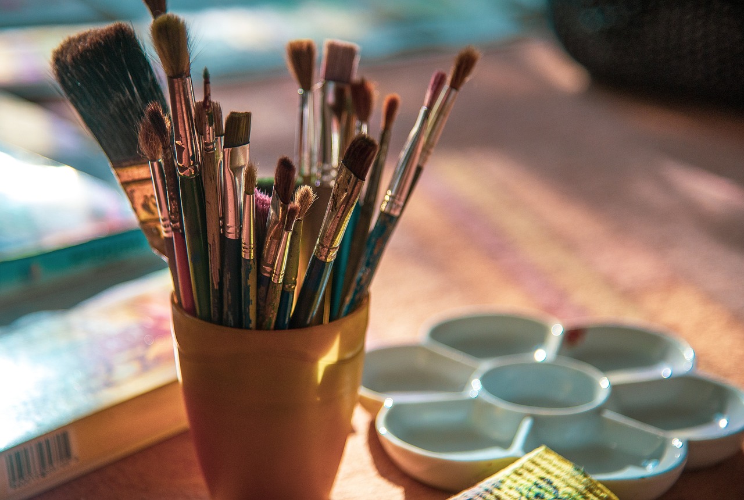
**length the paint brush ferrule @ (406, 167) please**
4.9 centimetres.

**I want to know how far the green brush handle @ (196, 242) is from the camera.**
48.4 centimetres.

**I'm curious how wide the bundle of paint brushes is.**
15.2 centimetres.

**The blue brush handle @ (371, 259) is how far from the paint brush bristle @ (108, 86)?**
13.3 centimetres.

**How broad is the paint brush bristle @ (108, 86)?**
3.7 centimetres.

**How long is the paint brush bristle @ (108, 86) physically?**
5.8 centimetres.

**What's the paint brush ferrule @ (406, 167)'s width?**
0.8 centimetres.

